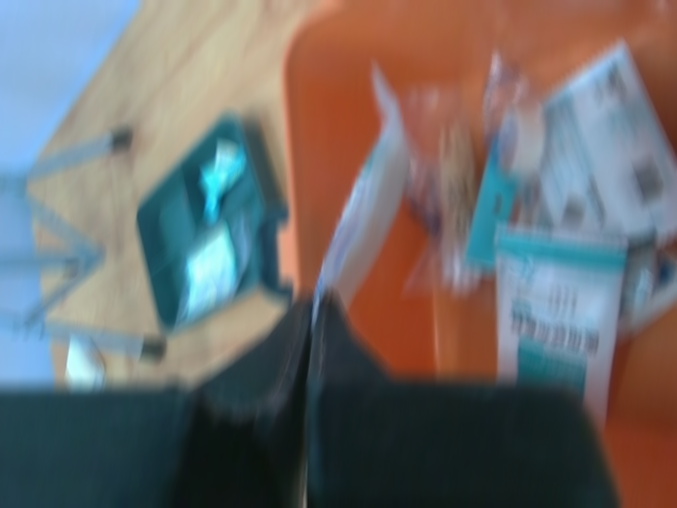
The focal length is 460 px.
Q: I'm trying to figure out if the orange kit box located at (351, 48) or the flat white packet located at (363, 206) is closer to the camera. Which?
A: flat white packet
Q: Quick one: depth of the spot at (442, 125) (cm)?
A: 27.8
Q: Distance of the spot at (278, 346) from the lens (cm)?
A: 9.7
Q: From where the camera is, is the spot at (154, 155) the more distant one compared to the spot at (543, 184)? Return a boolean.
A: true
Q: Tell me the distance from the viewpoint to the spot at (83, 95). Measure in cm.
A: 67.7
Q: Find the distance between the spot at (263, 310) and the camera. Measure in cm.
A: 42.4
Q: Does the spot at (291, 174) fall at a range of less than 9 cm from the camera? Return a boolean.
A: false
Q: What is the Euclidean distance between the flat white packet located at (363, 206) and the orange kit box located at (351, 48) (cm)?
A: 11.5
